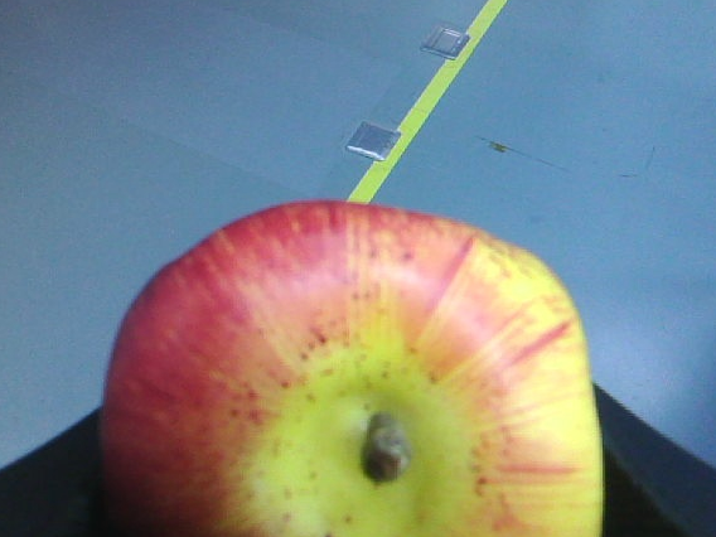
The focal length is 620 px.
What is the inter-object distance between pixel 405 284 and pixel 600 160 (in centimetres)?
159.5

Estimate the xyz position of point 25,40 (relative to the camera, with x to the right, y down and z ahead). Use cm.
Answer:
(-105.5, -72.6, 198.3)

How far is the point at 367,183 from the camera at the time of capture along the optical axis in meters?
1.568

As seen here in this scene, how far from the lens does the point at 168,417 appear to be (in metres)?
0.082

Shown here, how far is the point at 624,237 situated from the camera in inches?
55.82

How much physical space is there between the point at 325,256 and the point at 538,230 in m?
1.430

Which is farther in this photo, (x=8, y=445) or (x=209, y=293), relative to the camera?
(x=8, y=445)

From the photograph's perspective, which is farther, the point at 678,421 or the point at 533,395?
the point at 678,421

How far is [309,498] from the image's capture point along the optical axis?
0.083 meters

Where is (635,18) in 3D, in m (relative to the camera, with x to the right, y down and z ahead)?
(0.817, -0.737, 1.799)

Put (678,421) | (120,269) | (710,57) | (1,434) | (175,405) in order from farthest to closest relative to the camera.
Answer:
(710,57) > (120,269) > (1,434) > (678,421) > (175,405)

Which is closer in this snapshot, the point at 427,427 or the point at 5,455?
the point at 427,427

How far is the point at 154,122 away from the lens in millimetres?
1741

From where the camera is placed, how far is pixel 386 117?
167.9 centimetres

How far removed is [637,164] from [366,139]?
684 mm

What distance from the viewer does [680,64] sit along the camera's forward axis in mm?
1687

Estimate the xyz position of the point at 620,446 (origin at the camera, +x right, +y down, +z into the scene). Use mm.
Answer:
(36, 25, 88)

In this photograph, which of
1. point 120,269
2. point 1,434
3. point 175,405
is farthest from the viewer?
point 120,269

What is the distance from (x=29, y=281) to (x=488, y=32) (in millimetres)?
1413

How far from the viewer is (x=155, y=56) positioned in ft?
6.219

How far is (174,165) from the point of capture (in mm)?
1650

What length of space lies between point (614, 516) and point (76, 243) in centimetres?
162.7

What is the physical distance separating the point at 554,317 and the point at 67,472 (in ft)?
0.226
